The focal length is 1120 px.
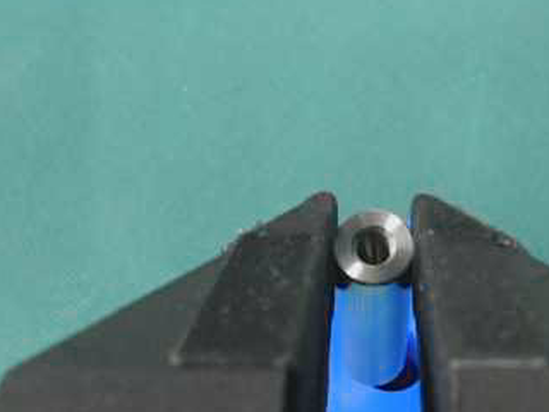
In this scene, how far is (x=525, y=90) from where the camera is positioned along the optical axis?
11.77 inches

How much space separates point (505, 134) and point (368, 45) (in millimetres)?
47

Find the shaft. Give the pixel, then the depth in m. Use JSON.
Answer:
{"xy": [374, 248], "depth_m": 0.144}

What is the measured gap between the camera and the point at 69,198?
29.3cm

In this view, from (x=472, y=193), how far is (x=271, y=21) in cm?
7.8

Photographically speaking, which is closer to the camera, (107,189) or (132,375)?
(132,375)

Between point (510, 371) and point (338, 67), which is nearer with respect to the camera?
point (510, 371)

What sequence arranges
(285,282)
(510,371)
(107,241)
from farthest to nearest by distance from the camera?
(107,241) > (285,282) > (510,371)

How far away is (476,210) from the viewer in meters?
0.282

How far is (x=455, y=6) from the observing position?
1.035 feet

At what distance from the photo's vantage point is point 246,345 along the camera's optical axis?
10.2 cm

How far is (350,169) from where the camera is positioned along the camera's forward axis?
0.291 meters

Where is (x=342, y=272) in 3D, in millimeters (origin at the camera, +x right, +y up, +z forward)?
(9, -8, 140)

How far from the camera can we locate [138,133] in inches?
11.86

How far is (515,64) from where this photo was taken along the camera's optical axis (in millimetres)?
304

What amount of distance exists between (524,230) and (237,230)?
0.238ft

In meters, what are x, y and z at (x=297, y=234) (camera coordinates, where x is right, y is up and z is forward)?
(0.003, -0.003, 0.131)

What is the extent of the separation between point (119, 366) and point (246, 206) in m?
0.191
